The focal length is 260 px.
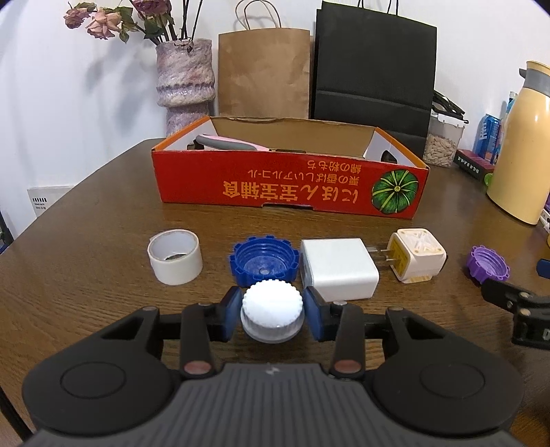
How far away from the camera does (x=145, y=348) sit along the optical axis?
0.066 meters

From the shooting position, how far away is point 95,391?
4.0 cm

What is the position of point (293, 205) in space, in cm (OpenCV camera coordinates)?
(2.3, -2.8, 29.9)

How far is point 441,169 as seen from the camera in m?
0.485

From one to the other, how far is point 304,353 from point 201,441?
12.8 cm

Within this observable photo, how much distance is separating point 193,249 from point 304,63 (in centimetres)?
46.0

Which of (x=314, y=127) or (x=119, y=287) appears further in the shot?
(x=314, y=127)

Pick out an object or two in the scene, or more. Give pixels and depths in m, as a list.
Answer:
- white cap [272, 316]: 0.133 m
- white charger [338, 270]: 0.175 m
- blue cap [263, 263]: 0.207 m
- red box [275, 186]: 0.280 m
- cream plug adapter [417, 256]: 0.185 m
- tabletop [86, 213]: 0.284 m

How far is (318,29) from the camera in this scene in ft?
1.252

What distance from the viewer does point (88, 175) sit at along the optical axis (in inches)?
27.61

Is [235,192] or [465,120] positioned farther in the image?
[465,120]

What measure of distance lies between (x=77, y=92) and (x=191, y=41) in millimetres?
474

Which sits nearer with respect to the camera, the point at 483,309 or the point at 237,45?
the point at 483,309

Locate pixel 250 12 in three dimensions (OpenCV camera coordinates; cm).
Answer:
(-5.2, -49.9, 43.3)

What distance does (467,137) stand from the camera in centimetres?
54.2

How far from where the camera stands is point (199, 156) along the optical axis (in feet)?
0.864

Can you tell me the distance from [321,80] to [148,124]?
0.470 m

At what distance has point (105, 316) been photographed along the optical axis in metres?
0.162
